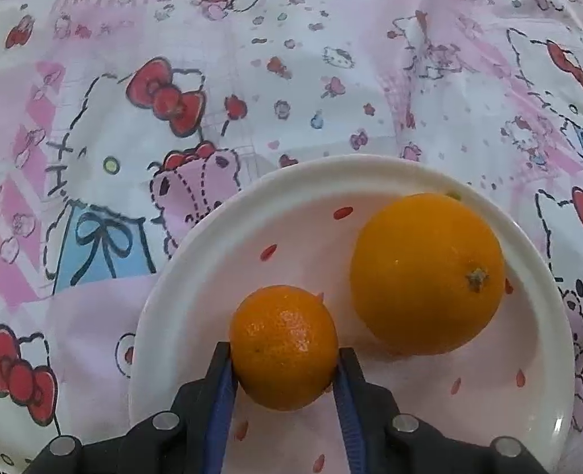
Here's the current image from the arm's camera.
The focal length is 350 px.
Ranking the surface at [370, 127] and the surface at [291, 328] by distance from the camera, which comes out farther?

surface at [370, 127]

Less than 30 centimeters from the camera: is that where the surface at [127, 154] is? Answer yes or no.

Yes.

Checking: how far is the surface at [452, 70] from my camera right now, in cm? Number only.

19.6

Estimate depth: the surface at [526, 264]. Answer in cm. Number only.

14.6

